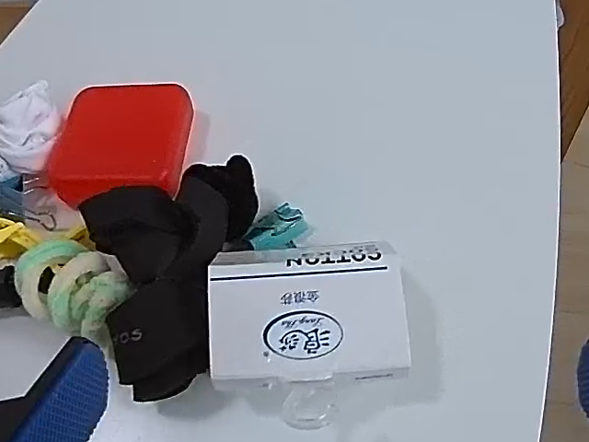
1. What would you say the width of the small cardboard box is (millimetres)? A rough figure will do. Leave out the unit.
63
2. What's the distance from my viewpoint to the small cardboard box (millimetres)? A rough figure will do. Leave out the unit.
179
